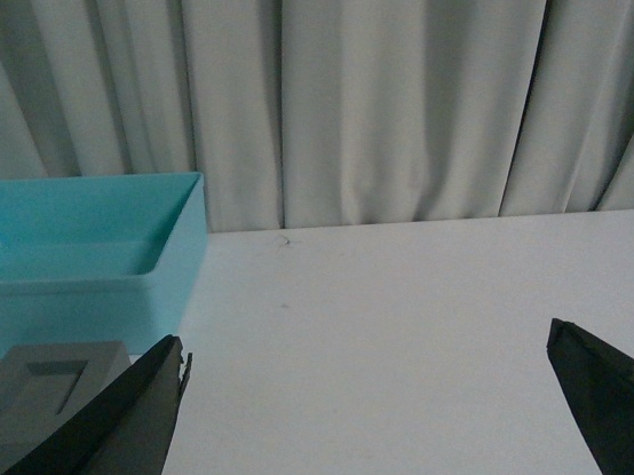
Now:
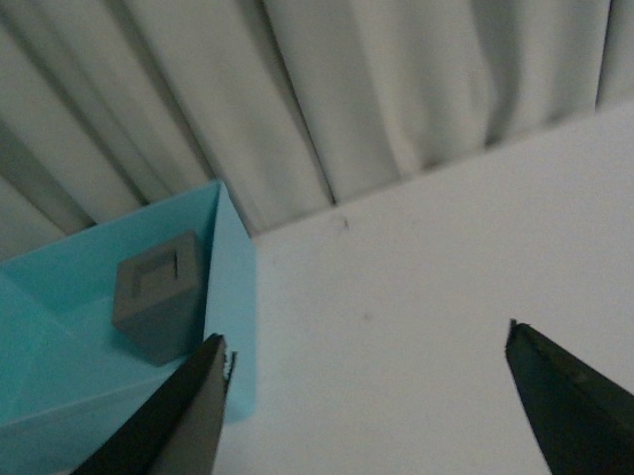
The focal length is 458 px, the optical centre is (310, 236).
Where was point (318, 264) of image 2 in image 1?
[256, 264]
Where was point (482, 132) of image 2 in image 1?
[412, 208]
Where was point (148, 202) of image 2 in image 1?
[133, 172]
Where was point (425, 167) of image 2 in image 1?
[363, 223]
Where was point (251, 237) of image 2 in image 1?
[207, 231]
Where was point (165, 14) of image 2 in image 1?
[208, 32]
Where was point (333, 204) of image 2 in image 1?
[282, 228]
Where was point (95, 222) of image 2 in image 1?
[80, 174]
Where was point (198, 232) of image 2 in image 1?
[165, 211]
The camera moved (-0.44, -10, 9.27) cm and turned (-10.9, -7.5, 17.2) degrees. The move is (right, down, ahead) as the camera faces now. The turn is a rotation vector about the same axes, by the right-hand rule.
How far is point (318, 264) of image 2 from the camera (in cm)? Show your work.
Same point in image 1: (256, 264)
Lens distortion: small
Without the rotation = (256, 264) rotated by (10.9, 7.5, -17.2) degrees = (313, 184)
Disparity in y = 184 − 264 = -80 px
Pixels from centre = 184 − 236 = -52 px
Depth = (focal length × move down − pixels from centre × move ahead) / disparity = (458 × (-10) − (-52) × 9.27) / (-80) = (-4580 − (-482.04)) / (-80) = -4097.96 / (-80) = 51.2 cm
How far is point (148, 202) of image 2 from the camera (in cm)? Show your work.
Same point in image 1: (133, 172)
Lens distortion: small
Without the rotation = (133, 172) rotated by (10.9, 7.5, -17.2) degrees = (170, 133)
Disparity in y = 133 − 202 = -69 px
Pixels from centre = 133 − 236 = -103 px
Depth = (focal length × move down − pixels from centre × move ahead) / disparity = (458 × (-10) − (-103) × 9.27) / (-69) = (-4580 − (-954.81)) / (-69) = -3625.19 / (-69) = 52.5 cm
